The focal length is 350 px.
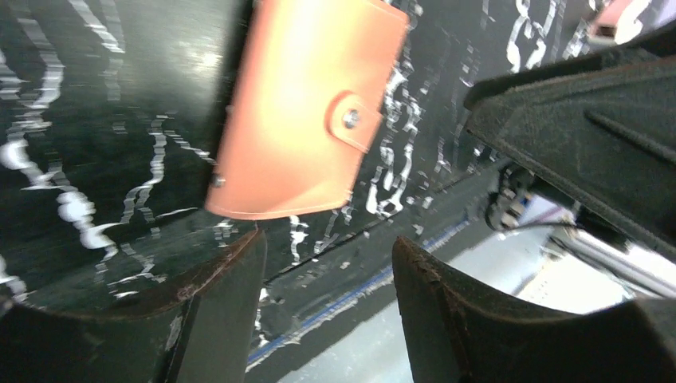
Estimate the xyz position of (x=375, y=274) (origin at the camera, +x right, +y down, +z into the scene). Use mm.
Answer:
(39, 71, 309)

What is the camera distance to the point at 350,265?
27.5cm

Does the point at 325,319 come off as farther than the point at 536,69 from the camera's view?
Yes

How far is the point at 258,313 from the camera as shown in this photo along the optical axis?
0.769 ft

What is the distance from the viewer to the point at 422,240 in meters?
0.338

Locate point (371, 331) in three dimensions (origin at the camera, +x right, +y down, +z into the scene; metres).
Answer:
(0.042, 0.144, 0.363)

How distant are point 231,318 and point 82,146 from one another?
0.083 m

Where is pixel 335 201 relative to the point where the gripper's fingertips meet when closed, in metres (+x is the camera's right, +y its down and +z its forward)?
(0.004, -0.014, 0.042)

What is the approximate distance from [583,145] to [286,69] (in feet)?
0.359

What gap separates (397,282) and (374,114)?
0.084 m

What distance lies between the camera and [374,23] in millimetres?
150

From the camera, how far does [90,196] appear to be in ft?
0.429

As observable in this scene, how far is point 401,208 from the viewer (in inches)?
11.04

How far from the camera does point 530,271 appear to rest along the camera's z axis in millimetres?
766

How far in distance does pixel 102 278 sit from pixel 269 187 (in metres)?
0.083

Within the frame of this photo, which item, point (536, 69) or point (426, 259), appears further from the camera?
point (536, 69)

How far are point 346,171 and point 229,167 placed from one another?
6.3 cm

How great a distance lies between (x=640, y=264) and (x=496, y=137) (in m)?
0.714

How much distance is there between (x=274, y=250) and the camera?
0.211 meters

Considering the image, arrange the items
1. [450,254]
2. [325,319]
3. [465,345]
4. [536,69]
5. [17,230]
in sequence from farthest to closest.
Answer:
[450,254]
[325,319]
[536,69]
[17,230]
[465,345]

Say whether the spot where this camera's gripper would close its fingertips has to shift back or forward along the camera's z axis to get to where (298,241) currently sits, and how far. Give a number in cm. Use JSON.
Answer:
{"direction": "forward", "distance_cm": 7.1}

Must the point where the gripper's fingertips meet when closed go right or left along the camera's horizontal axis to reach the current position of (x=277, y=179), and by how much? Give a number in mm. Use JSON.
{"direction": "left", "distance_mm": 23}

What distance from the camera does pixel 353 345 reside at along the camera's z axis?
351mm

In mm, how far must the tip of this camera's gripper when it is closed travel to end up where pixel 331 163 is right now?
42

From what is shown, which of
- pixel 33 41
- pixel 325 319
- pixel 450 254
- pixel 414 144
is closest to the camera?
pixel 33 41

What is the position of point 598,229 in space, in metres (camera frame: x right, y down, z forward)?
(0.289, 0.037, 0.369)

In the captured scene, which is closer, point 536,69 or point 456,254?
point 536,69
